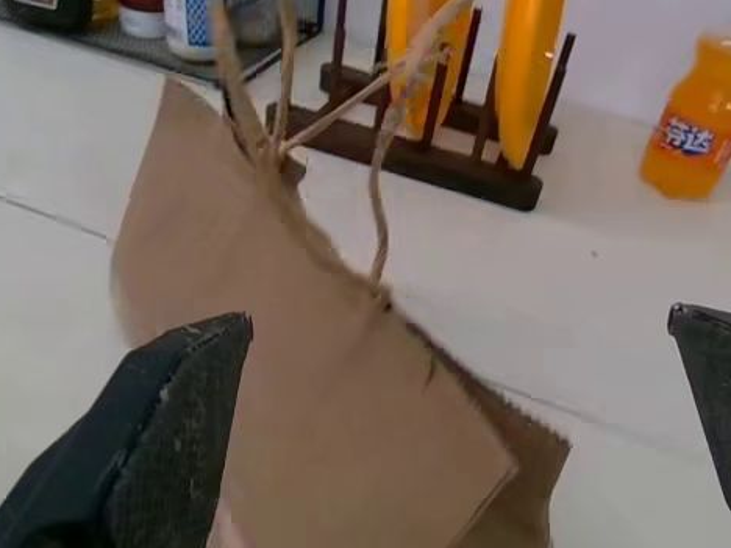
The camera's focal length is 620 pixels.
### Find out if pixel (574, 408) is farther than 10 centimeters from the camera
yes

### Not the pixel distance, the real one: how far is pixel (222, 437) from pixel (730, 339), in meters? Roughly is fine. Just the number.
0.07

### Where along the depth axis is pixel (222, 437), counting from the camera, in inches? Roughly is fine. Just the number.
4

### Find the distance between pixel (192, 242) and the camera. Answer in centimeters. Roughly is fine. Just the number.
24

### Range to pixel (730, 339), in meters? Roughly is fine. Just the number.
0.08

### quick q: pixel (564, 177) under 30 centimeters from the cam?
no

